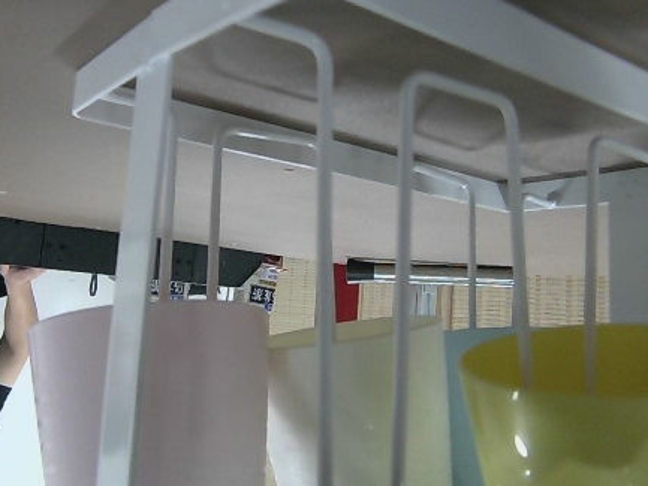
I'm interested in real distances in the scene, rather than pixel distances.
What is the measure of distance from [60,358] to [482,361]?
121 millimetres

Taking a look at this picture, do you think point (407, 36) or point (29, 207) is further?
point (29, 207)

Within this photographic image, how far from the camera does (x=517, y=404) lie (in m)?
0.169

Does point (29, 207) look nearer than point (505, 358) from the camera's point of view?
No

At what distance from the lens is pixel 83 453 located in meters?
0.184

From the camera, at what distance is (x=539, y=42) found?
16.0 centimetres

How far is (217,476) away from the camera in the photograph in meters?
0.192

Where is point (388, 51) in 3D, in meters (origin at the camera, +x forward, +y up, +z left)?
(0.188, 0.052, -0.017)

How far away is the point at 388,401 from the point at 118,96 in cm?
12.9

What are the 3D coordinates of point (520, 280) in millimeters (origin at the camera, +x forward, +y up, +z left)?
(210, -11, -58)

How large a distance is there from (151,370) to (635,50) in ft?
0.492

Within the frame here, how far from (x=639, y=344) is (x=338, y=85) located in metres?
0.120

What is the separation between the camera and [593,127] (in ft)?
0.809

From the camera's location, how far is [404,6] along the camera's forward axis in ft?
0.433

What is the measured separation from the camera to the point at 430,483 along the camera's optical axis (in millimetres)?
238

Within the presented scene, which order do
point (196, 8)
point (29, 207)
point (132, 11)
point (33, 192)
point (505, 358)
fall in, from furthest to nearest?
1. point (29, 207)
2. point (33, 192)
3. point (505, 358)
4. point (132, 11)
5. point (196, 8)

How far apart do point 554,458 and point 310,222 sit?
0.401 meters

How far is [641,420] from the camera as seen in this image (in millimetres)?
154

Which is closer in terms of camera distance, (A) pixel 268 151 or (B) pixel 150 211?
(B) pixel 150 211

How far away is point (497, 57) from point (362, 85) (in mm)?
73

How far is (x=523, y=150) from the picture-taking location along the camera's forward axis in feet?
0.938

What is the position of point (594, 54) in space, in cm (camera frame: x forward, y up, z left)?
(17.5, 4.7, -6.7)

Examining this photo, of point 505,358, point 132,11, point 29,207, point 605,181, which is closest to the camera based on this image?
point 132,11
